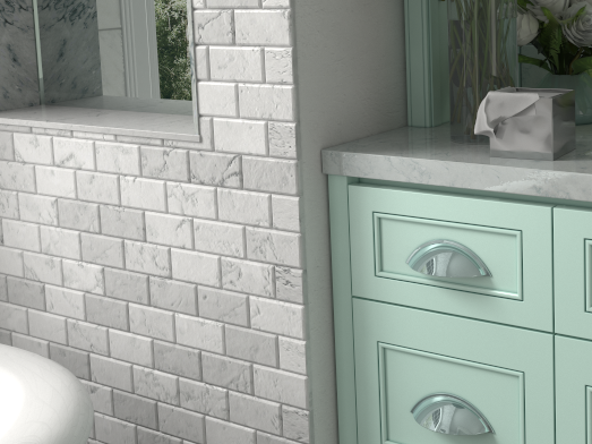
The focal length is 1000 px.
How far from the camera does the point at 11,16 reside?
93.9 inches

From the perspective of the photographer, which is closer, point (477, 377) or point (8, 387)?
point (477, 377)

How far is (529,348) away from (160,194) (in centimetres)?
79

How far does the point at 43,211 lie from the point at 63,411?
0.63 m

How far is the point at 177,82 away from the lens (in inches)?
86.1

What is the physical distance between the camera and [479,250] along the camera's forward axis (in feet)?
5.54

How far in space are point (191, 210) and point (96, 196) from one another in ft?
0.89

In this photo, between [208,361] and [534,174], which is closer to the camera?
[534,174]

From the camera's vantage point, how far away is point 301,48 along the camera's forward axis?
1761 mm

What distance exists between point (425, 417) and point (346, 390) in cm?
19

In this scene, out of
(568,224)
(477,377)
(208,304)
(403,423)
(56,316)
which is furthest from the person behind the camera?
(56,316)

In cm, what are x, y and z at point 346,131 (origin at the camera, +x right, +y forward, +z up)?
(10, 190, 17)

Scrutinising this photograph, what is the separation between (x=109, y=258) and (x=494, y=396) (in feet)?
2.85

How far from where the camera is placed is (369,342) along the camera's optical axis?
1.88 meters

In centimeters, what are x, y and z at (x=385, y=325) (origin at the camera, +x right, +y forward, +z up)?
(16, 184, -19)

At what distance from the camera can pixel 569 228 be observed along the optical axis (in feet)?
5.14

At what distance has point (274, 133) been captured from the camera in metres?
1.81

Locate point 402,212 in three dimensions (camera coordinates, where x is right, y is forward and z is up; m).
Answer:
(0.19, 1.76, 0.02)

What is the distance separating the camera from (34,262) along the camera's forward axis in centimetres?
232

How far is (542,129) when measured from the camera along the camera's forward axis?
1.63 metres

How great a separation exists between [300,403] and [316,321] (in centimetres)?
15

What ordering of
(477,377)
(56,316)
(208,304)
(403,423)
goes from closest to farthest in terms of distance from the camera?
(477,377)
(403,423)
(208,304)
(56,316)

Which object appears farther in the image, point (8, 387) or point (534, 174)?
point (8, 387)
